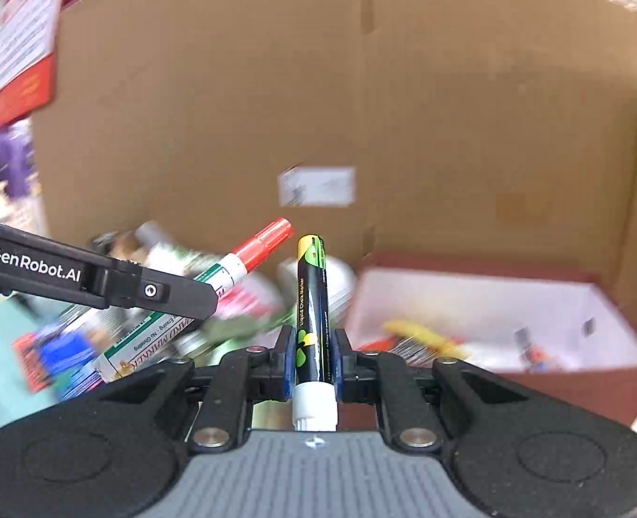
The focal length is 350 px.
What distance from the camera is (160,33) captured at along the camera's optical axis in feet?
1.140

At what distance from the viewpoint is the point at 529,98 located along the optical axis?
11.38 inches

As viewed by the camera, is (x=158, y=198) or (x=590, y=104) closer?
(x=590, y=104)

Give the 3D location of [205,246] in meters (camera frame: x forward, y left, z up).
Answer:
(0.449, 0.149, 0.017)

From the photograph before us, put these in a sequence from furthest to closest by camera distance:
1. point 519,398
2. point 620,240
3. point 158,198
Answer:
point 158,198, point 620,240, point 519,398

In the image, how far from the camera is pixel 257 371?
0.316 ft

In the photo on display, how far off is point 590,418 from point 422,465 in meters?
0.039

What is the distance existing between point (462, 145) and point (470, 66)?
8.6 cm

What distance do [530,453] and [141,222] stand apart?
52.0 cm

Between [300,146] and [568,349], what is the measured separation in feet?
1.342

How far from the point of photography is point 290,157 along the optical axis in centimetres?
37.7

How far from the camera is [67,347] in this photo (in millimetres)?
276

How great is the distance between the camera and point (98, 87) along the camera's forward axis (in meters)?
0.399

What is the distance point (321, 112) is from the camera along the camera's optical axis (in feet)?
1.144

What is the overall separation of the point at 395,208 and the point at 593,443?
0.342 metres

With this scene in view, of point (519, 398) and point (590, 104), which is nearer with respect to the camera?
point (519, 398)

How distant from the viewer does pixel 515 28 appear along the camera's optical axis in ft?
0.856

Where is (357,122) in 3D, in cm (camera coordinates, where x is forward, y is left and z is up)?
(34.4, -4.0, 14.2)

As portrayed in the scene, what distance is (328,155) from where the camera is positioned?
1.199ft

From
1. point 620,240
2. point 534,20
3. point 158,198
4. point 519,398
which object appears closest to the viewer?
point 519,398

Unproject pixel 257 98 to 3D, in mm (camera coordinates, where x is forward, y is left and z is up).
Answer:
(358, 68, 178)

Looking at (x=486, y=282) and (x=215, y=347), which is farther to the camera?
(x=486, y=282)

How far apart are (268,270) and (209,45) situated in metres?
0.287
